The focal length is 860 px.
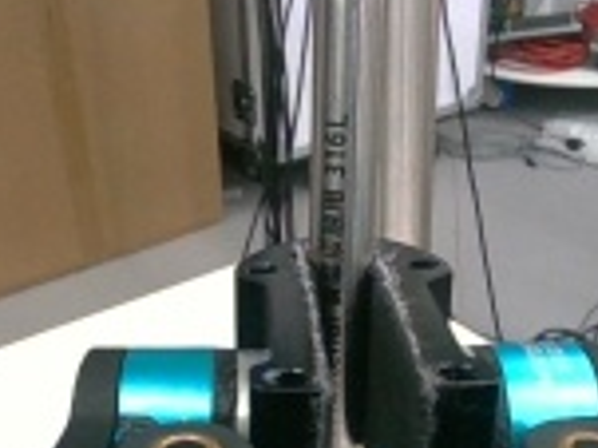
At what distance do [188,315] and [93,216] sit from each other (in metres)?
1.471

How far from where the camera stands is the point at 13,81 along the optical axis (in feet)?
5.722

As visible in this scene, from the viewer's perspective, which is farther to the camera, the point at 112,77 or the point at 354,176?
the point at 112,77

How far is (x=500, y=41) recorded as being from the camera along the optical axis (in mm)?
2808

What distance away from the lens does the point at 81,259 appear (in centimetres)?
198.8

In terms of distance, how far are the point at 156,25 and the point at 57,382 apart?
151.3 cm

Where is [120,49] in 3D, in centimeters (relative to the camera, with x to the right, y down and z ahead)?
(-38.9, -37.4, 187.1)

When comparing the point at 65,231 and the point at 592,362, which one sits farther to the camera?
the point at 65,231

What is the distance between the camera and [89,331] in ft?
1.781

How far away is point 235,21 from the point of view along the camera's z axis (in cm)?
214.4

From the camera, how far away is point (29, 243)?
1891mm

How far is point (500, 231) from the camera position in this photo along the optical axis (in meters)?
2.083

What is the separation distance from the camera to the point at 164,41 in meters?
1.928

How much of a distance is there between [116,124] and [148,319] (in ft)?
4.702

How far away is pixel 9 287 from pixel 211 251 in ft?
1.569

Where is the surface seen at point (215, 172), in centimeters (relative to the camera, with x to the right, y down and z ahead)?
(-21.0, -12.4, 214.2)

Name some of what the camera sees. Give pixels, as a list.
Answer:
- narrow slit (346, 406)
